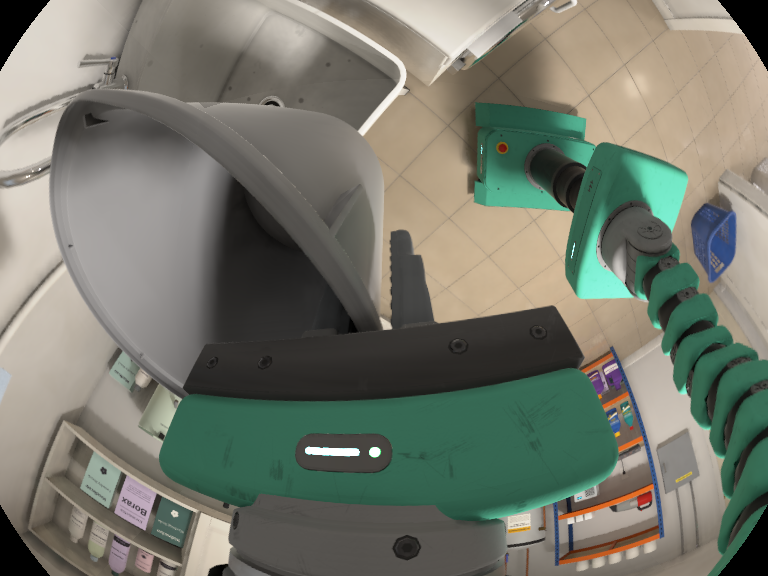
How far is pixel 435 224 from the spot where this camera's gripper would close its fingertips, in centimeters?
125.0

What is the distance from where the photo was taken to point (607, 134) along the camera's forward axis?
0.831 m

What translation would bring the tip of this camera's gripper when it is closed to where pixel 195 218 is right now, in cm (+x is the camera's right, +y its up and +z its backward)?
(-22.5, 6.1, -10.6)

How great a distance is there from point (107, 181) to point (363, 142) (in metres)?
0.245

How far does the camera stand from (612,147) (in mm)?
335

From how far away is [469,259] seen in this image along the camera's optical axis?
144.1 centimetres

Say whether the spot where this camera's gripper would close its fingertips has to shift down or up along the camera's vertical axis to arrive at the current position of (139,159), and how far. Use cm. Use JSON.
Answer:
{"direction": "up", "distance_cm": 7.8}

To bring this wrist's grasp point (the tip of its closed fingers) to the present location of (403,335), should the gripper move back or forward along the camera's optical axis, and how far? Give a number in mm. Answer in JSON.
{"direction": "back", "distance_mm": 86}

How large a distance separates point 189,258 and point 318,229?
0.928 ft

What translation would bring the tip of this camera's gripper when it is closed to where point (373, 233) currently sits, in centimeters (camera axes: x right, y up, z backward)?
(-0.4, 0.9, -0.3)

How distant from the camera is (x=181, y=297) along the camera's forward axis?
0.794 feet

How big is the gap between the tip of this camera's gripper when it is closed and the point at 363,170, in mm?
74

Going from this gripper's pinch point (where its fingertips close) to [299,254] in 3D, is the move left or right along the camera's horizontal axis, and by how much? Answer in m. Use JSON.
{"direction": "left", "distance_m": 0.125}

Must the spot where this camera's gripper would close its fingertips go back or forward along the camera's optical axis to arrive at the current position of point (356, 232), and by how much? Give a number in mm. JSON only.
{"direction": "back", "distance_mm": 33}

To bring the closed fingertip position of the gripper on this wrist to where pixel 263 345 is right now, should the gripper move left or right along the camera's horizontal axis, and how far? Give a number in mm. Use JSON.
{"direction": "left", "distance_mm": 33}

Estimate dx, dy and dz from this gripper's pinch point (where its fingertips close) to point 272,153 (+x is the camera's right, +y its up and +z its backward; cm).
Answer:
(-3.8, 2.5, 7.0)

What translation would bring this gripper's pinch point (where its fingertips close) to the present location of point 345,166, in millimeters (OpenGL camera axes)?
(-21, 49, 6)

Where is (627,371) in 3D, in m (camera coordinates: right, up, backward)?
(2.470, -0.847, -1.795)

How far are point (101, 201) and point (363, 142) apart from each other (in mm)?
257

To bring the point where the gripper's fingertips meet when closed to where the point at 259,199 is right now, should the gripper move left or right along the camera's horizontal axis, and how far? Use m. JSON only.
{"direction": "left", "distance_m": 0.029}
